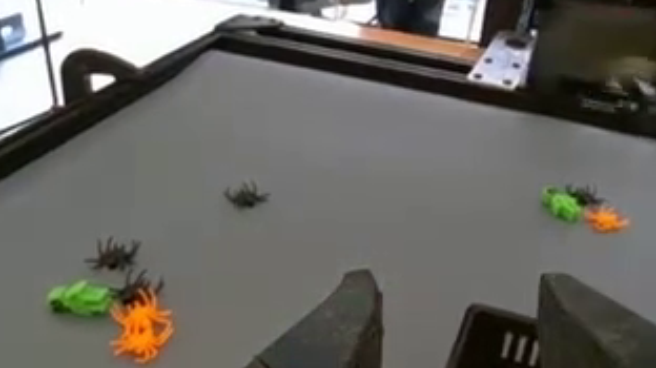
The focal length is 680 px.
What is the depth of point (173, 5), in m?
3.493
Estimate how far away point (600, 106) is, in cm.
67.2
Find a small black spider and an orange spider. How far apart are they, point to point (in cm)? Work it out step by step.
Small black spider: at (114, 255), depth ≈ 42.9 cm
Orange spider: at (144, 320), depth ≈ 37.8 cm
Offset across the image ≈ 4.8 cm
Depth offset = 42.9 - 37.8 = 5.1 cm
Total distance = √(offset across the image² + depth offset²) = √(4.8² + 5.1²) = 7.0 cm
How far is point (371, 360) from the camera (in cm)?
9.0
